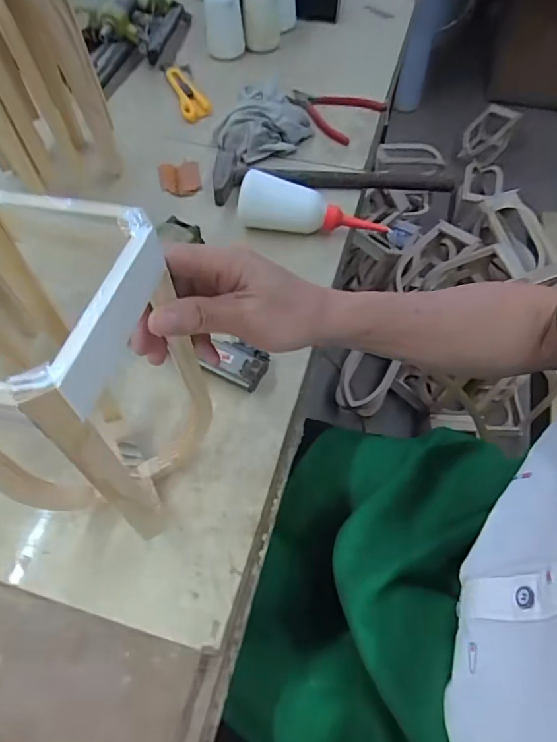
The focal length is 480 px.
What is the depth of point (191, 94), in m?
0.742
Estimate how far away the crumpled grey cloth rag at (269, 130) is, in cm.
67.7
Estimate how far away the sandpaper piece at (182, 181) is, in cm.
65.2
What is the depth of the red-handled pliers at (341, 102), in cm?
73.2
